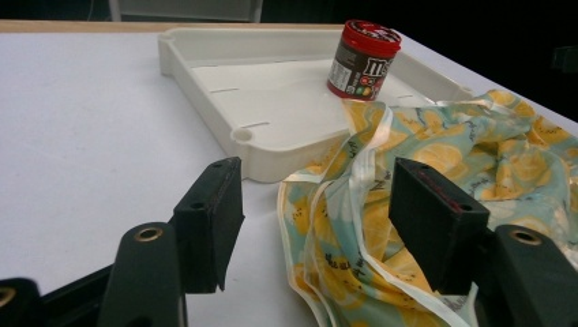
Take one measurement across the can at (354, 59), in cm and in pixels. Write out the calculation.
True size ≈ 6.0 cm
Edges: (335, 53), (387, 69)
Size in the image = √((387 − 335)² + (69 − 53)²) = 54 px
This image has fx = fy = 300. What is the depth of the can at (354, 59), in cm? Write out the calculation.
Depth = focal length × true size / size in the image = 300 × 6.0 / 54 = 33.3 cm
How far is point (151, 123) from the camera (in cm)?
24.6
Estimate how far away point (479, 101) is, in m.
0.27
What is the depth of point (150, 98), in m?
0.27
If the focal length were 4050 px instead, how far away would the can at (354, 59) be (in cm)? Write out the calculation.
Depth = focal length × true size / size in the image = 4050 × 6.0 / 54 = 450.0 cm
